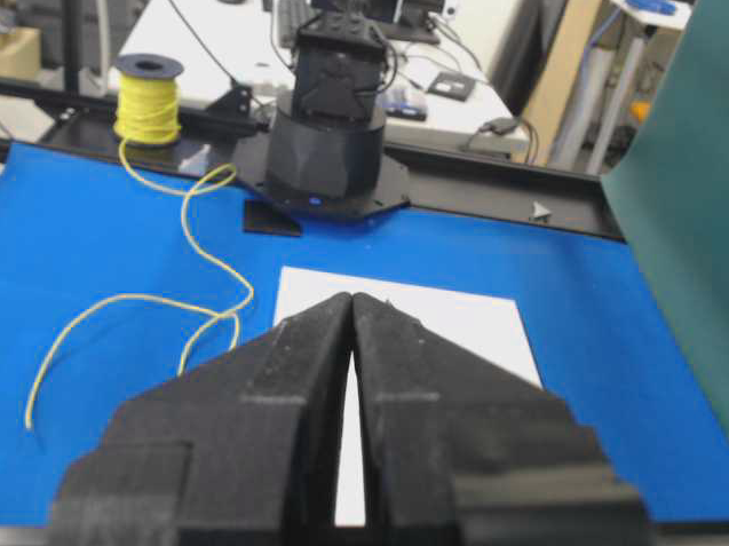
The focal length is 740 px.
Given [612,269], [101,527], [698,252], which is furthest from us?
[612,269]

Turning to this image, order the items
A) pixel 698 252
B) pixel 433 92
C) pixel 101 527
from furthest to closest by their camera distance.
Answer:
pixel 433 92 → pixel 698 252 → pixel 101 527

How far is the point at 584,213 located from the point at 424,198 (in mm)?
203

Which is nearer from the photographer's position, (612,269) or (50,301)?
(50,301)

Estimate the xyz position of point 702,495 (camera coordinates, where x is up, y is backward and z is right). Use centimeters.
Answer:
(-15.6, -52.2, 23.7)

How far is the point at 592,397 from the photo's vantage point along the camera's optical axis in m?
0.596

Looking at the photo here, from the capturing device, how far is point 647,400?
1.983 ft

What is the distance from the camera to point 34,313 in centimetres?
57.2

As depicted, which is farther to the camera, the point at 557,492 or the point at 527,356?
the point at 527,356

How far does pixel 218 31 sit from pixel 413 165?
60.3 cm

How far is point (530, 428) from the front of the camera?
0.077 meters

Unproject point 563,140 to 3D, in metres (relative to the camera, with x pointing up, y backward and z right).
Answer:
(0.433, -2.437, 0.649)

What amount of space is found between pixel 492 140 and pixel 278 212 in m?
0.478

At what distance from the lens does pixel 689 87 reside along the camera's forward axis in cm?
65.3

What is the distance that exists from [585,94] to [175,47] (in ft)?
5.025

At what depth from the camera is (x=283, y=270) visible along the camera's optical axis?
2.225 feet

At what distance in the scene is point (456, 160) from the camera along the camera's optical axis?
95.0 cm

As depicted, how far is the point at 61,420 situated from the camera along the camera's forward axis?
0.485 m

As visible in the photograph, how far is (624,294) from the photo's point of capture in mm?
749

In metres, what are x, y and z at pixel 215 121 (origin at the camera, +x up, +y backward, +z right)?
(0.188, -0.929, -0.186)

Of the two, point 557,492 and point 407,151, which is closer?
point 557,492

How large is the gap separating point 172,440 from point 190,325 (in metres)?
0.529
